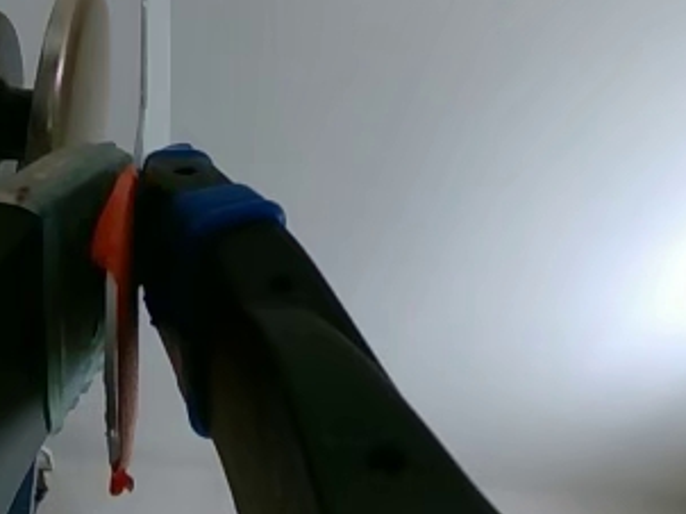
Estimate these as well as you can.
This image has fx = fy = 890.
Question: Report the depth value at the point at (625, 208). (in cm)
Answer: 163.0 cm.

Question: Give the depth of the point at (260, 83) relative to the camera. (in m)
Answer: 1.316 m.

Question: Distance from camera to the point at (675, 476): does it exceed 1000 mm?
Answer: Yes.

